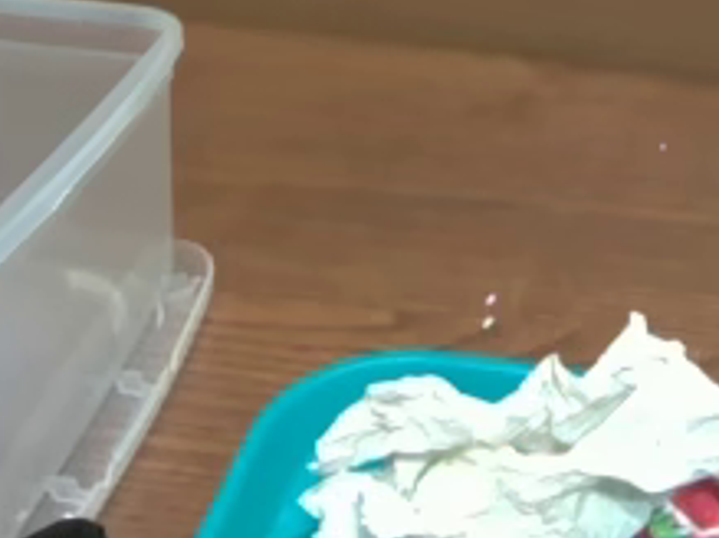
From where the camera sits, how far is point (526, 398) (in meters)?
0.29

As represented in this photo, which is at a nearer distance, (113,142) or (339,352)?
(113,142)

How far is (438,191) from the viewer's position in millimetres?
483

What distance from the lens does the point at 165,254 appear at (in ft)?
1.33

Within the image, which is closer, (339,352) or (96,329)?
(96,329)

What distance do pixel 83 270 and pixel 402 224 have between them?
0.16 metres

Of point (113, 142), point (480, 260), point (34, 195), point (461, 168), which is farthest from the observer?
point (461, 168)

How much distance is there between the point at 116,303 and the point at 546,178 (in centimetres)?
20.9

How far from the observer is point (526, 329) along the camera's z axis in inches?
15.72

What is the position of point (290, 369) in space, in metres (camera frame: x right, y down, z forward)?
(-0.021, 0.034, 0.386)

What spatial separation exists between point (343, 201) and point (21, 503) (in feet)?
0.65

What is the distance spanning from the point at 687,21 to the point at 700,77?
0.03 m

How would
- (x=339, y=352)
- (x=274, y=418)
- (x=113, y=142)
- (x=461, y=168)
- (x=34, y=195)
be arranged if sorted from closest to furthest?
(x=34, y=195)
(x=113, y=142)
(x=274, y=418)
(x=339, y=352)
(x=461, y=168)

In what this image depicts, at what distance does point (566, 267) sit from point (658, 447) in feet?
0.55

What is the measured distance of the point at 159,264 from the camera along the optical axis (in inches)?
15.72

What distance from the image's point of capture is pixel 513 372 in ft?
1.14

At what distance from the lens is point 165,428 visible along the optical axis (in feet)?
1.19

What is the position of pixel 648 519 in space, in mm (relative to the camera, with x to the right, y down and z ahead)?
(82, 73, 301)

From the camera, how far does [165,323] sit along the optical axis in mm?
398

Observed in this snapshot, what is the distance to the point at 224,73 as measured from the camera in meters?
0.59

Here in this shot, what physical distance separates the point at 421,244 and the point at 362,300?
4.5cm

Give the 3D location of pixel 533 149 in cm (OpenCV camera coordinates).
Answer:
(8.4, -5.8, 51.5)
